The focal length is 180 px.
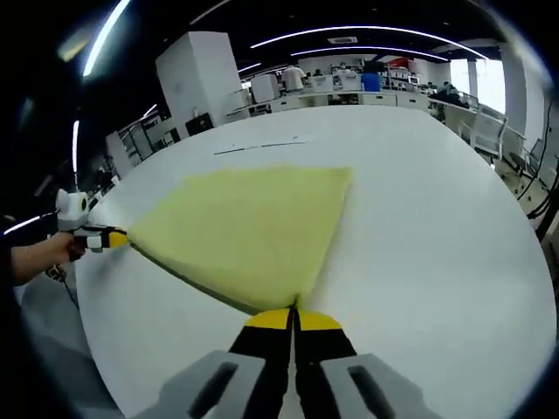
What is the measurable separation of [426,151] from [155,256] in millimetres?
502

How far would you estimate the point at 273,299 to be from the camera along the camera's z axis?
4.94 inches

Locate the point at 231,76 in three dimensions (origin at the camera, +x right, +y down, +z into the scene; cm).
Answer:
(-102.4, -257.7, 233.8)

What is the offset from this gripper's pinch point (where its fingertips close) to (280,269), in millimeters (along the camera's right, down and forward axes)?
(-18, -18, 16)

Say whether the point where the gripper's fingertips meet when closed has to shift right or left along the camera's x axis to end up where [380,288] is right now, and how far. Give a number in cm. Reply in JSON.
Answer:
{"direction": "right", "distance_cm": 5.8}

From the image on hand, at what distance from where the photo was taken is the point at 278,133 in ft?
1.648

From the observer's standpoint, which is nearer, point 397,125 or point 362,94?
point 397,125

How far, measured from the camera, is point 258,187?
0.257 m

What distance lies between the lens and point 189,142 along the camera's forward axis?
36.21 inches

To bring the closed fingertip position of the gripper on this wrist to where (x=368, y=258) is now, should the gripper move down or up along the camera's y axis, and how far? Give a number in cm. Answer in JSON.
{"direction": "up", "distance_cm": 2.5}

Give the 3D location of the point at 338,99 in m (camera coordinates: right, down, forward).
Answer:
(1.252, -3.157, 3.819)

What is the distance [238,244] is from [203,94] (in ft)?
9.688

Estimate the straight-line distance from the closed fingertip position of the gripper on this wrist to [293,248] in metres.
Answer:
0.046

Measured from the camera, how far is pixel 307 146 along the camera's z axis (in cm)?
37.1

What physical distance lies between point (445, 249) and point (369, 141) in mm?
289

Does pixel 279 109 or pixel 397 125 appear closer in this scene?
pixel 397 125

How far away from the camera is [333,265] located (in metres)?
0.148

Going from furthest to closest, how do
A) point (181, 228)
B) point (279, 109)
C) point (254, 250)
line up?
point (279, 109)
point (181, 228)
point (254, 250)

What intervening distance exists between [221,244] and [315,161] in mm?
210

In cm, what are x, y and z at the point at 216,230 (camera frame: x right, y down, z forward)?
(-8.5, 0.9, 20.1)

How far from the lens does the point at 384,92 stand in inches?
59.31

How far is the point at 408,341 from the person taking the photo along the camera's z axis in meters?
0.085

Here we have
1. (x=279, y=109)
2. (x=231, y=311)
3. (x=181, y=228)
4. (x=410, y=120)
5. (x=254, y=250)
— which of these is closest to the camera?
(x=231, y=311)

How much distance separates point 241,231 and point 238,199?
7.1 centimetres

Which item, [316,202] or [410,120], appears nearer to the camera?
[316,202]

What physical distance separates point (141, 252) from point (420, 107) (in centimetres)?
250.4

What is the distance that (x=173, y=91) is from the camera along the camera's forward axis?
2.019 m
